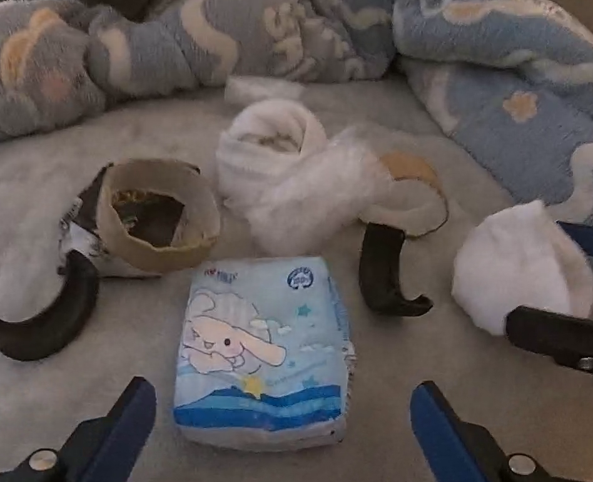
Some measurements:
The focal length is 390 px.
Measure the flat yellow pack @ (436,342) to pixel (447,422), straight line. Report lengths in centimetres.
no flat yellow pack in this image
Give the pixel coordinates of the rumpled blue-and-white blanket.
(470,30)
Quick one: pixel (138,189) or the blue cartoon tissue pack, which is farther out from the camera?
pixel (138,189)
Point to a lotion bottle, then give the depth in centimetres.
no lotion bottle in view
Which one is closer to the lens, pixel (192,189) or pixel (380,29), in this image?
pixel (192,189)
